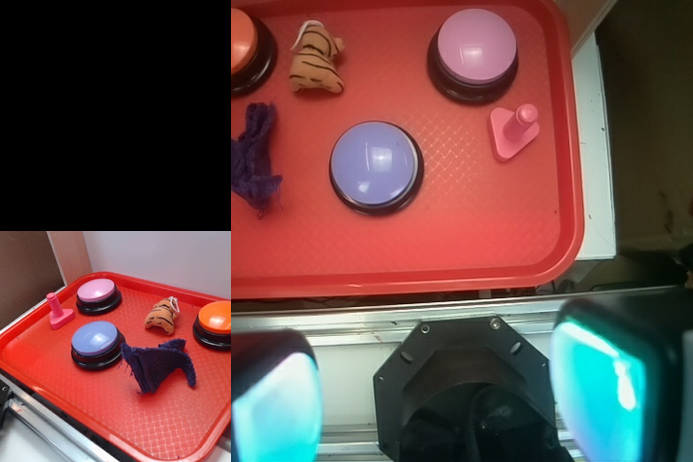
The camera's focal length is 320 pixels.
How far away from the viewer does the purple button at pixel 377,166 sit? Measure in inches. Number only. 11
From where this photo was taken, how far away is the rag at pixel 245,160? Measure in inches. Number only. 10
what depth is the spot at pixel 385,30 at
Measure in inches. Number only. 12
i need the depth for the spot at pixel 299,222
Measure in inches. Number only. 11
Distance from the spot at pixel 299,222 to the rag at pixel 245,160? Measure in inches. Number only. 3
Is it more than 20 inches from the camera to the spot at pixel 372,94? no
Estimate the camera's range to the spot at pixel 402,248. Measure in inches. Number only. 12
i need the depth for the spot at pixel 364,428
Measure in inches. Number only. 11
